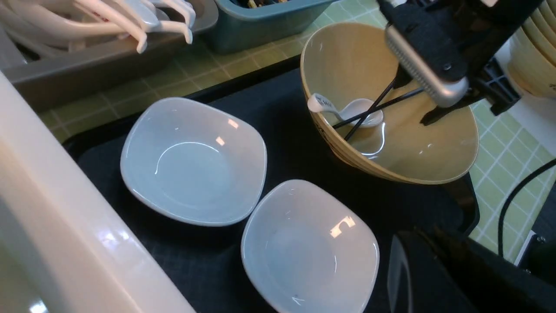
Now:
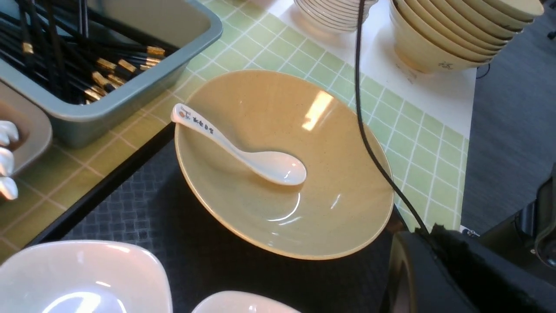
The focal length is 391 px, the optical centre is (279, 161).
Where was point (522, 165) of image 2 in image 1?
out of view
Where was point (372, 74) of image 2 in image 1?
hidden
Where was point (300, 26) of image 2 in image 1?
hidden
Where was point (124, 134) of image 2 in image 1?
[255, 55]
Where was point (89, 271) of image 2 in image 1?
[211, 132]
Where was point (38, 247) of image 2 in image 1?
[183, 99]
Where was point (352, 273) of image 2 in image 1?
[414, 222]
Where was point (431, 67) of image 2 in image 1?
[541, 88]
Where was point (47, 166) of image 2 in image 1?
[195, 58]
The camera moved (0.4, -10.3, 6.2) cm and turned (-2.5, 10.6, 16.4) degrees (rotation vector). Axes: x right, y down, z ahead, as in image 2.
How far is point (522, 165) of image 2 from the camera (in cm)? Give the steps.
Same point in image 1: out of view, so can't triangulate
Depth by eye ≈ 213.7 cm
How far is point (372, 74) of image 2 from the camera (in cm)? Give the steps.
Same point in image 1: hidden, so can't triangulate
Depth by eye ≈ 68.9 cm
